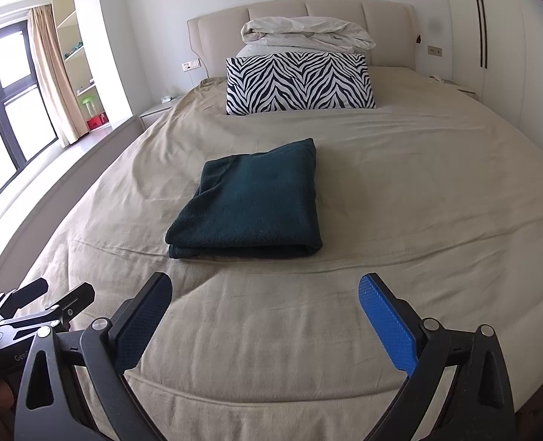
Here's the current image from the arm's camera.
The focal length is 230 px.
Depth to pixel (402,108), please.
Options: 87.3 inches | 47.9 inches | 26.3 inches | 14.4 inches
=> 26.3 inches
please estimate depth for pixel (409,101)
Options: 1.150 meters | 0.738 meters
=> 0.738 meters
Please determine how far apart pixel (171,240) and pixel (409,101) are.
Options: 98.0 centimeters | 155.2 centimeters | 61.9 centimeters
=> 98.0 centimeters
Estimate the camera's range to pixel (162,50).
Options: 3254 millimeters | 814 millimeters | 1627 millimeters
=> 1627 millimeters
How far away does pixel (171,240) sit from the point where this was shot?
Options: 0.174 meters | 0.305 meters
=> 0.305 meters
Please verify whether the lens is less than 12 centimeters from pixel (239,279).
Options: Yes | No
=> No
